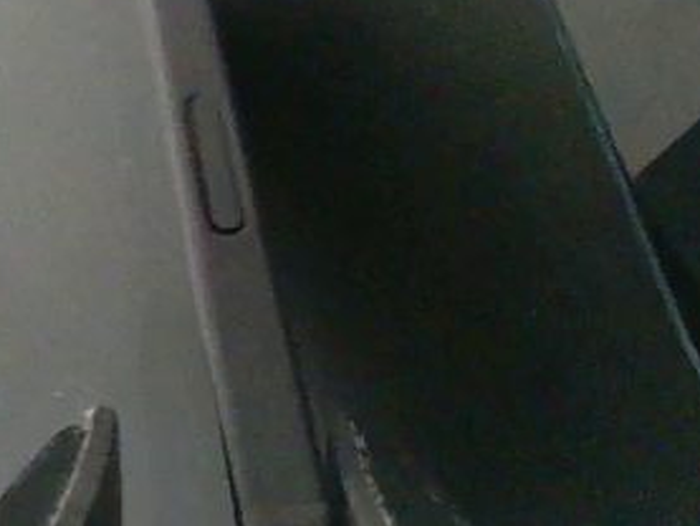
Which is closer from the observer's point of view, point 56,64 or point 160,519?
point 160,519

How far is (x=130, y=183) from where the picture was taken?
18.8 cm

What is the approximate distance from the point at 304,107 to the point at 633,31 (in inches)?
2.29

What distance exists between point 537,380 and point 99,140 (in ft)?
0.358

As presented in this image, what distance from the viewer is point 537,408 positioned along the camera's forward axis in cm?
12.6

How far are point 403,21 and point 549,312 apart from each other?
0.047 meters

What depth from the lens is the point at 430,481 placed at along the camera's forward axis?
137 millimetres

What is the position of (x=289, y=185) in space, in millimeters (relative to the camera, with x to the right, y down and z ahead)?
(-10, -12, 158)

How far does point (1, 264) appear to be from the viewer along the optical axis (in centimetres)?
22.1

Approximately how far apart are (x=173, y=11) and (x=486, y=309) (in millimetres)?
56

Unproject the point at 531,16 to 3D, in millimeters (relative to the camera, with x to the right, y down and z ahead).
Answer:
(23, -31, 127)

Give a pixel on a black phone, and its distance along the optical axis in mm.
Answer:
[193,155], 98 mm

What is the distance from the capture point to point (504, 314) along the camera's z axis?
5.11 inches

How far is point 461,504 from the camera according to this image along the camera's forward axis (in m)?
0.133

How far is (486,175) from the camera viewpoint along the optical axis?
0.132 metres

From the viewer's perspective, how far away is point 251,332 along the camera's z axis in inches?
3.56

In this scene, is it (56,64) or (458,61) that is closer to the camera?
(458,61)

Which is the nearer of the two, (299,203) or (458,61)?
(458,61)
